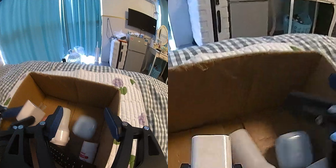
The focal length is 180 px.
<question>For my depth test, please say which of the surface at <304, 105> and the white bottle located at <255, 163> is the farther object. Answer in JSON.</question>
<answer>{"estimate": "white bottle located at <255, 163>"}</answer>
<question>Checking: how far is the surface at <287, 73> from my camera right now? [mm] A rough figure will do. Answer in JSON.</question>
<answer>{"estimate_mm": 217}</answer>
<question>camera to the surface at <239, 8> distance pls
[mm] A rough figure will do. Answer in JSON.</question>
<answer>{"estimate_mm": 1583}</answer>
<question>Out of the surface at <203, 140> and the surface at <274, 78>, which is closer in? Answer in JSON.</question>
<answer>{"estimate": "surface at <203, 140>"}</answer>
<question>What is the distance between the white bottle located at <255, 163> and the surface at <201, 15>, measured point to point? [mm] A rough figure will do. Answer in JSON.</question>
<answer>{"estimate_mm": 1494}</answer>
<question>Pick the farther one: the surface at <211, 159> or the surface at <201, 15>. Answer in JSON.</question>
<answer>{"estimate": "surface at <201, 15>"}</answer>
